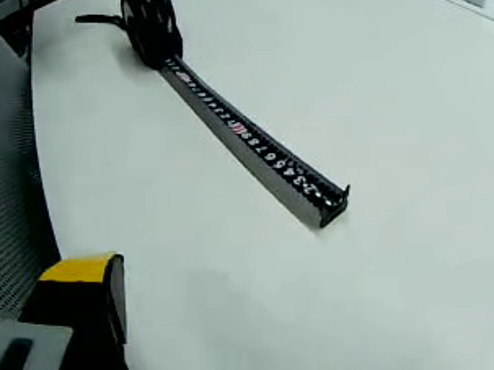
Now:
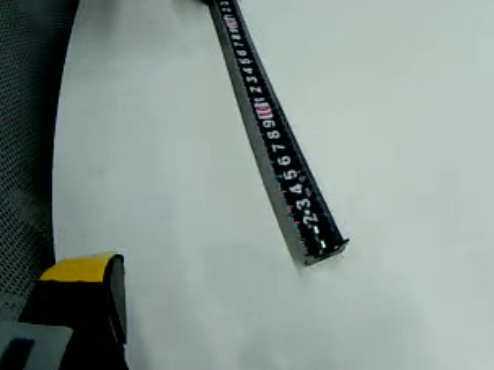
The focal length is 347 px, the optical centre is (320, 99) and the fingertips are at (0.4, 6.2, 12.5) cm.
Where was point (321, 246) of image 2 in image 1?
[328, 204]
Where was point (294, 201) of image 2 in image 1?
[291, 180]
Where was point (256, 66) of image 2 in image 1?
[218, 100]
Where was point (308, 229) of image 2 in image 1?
[312, 196]
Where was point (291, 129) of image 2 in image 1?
[267, 134]
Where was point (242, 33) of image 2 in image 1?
[196, 81]
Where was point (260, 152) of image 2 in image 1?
[246, 156]
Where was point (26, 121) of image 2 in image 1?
[4, 190]
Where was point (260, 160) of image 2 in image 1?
[247, 162]
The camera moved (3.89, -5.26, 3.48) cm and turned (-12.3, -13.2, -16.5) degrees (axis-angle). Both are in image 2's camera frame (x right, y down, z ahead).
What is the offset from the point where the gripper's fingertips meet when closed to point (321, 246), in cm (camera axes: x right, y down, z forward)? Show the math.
In image 1: (328, 204)
Lens distortion: small
With the camera's turn undone = (328, 204) rotated by (12.3, 13.2, 16.5) degrees = (387, 138)
Disparity in y = 138 - 246 = -108 px
Pixels from centre = 138 - 99 = 39 px
Depth = (focal length * move down - pixels from centre * move ahead) / disparity = (347 * (-5.26) - 39 * 3.48) / (-108) = (-1825.22 - 135.72) / (-108) = -1960.94 / (-108) = 18.2 cm
Right of the camera: about 0.1 cm
Down from the camera: about 8.2 cm
From the fingertips = (right, down, depth) - fingertips = (0.1, 8.2, 18.2) - (0.4, 6.2, 12.5) = (-0.3, 2.0, 5.7) cm
If I closed now, would that point be between the fingertips? no
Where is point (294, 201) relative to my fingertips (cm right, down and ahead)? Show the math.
In image 1: (291, 180)
Lens distortion: small
With the camera's turn undone = (291, 180) rotated by (12.3, 13.2, 16.5) degrees = (359, 105)
Disparity in y = 105 - 201 = -96 px
Pixels from centre = 105 - 99 = 6 px
Depth = (focal length * move down - pixels from centre * move ahead) / disparity = (347 * (-5.26) - 6 * 3.48) / (-96) = (-1825.22 - 20.88) / (-96) = -1846.1 / (-96) = 19.2 cm
Right of the camera = (x - centre x) * depth / focal length = (294 - 320) * 19.2 / 347 = -1.4 cm
Down from the camera = (y - centre y) * depth / focal length = (201 - 99) * 19.2 / 347 = 5.6 cm
From the fingertips = (right, down, depth) - fingertips = (-1.4, 5.6, 19.2) - (0.4, 6.2, 12.5) = (-1.8, -0.6, 6.7) cm
If I closed now, would that point be between the fingertips? no
